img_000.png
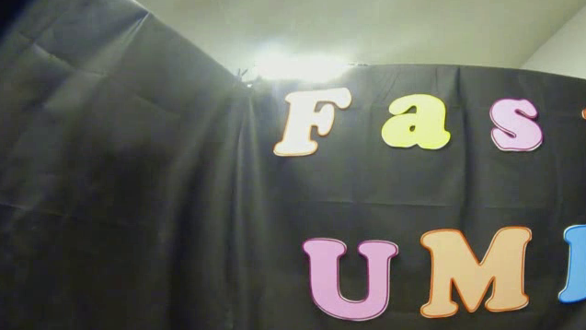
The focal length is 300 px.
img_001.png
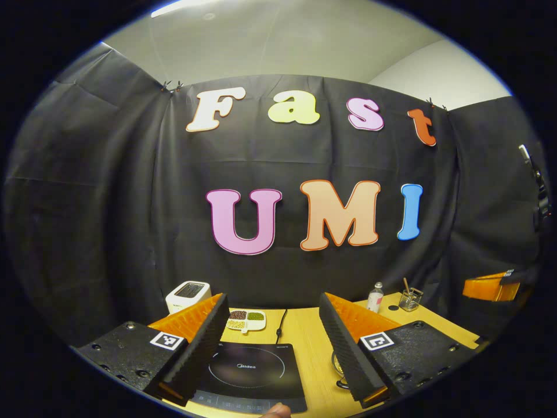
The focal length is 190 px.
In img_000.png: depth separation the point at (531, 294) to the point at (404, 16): 0.582 metres.
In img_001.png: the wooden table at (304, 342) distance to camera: 0.454 metres.
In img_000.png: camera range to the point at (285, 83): 1.231 metres.
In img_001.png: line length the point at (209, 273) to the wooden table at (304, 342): 0.496 metres.
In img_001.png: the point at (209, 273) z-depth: 0.709 metres.
